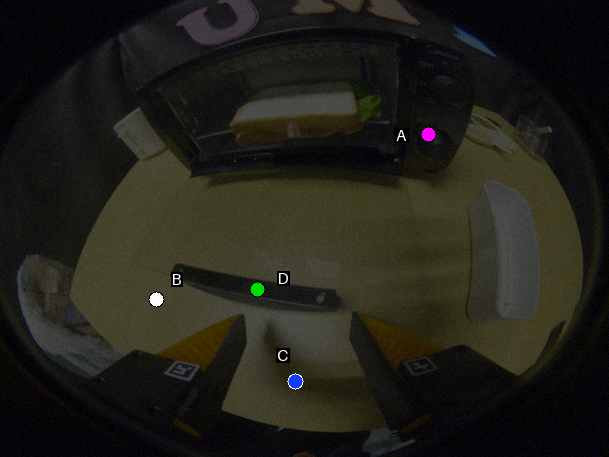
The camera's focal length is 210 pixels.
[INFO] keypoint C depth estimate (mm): 132
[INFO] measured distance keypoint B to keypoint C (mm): 196
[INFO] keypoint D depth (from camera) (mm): 166
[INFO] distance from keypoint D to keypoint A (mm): 221
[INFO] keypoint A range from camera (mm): 146
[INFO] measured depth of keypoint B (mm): 196
